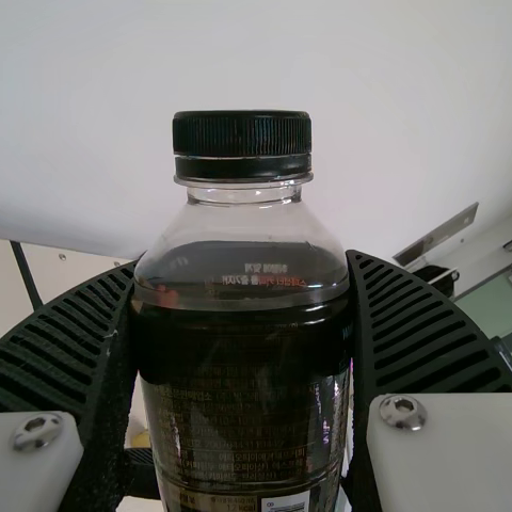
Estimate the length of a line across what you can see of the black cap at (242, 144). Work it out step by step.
Physical span ~ 1.6 cm
Endpoints: (242, 111), (242, 179)
Apparent span = 179 - 111 = 68 px
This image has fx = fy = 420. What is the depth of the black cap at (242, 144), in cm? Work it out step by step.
Distance = focal length * physical span / apparent span = 420 * 1.6 / 68 = 9.9 cm
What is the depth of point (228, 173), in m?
0.100
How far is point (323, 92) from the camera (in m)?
0.684
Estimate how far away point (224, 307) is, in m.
0.094
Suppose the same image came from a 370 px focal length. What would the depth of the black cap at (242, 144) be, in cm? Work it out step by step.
Distance = focal length * physical span / apparent span = 370 * 1.6 / 68 = 8.7 cm
